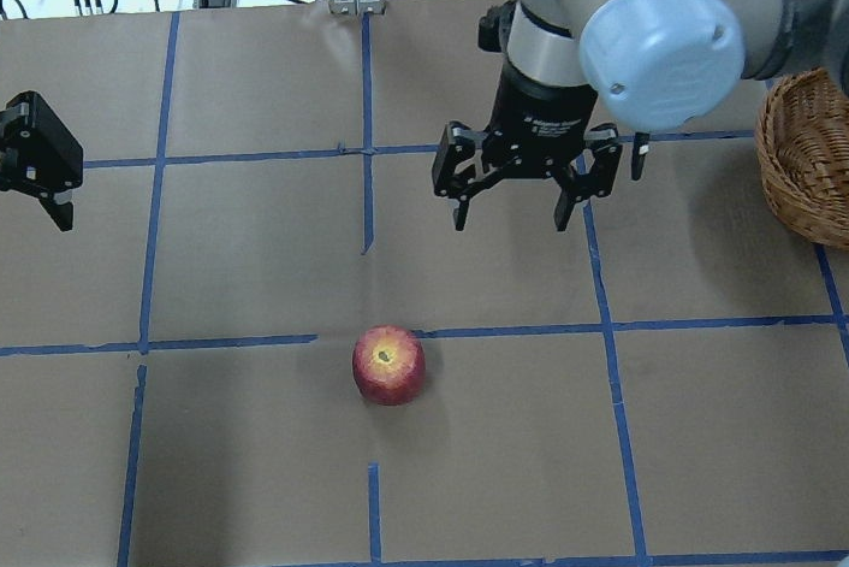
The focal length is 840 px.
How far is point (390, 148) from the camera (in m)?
0.983
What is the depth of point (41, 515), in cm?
82.6
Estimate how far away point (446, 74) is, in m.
1.026
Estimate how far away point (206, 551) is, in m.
0.800
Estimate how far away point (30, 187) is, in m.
0.506
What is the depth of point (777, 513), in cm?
79.1
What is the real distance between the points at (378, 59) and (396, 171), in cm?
16.9
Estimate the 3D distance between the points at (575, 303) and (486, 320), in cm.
9.7
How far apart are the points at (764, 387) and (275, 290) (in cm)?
50.8
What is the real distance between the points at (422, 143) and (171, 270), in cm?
32.6
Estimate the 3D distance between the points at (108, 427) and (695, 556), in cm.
58.2
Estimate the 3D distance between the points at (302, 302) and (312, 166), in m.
0.180
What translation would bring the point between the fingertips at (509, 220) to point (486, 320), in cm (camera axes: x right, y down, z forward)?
-0.1, 8.6, 12.4
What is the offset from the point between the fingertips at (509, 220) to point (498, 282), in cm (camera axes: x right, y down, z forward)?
1.6, 4.3, 14.8
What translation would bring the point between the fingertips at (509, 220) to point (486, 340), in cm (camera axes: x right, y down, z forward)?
-0.2, 10.6, 11.6
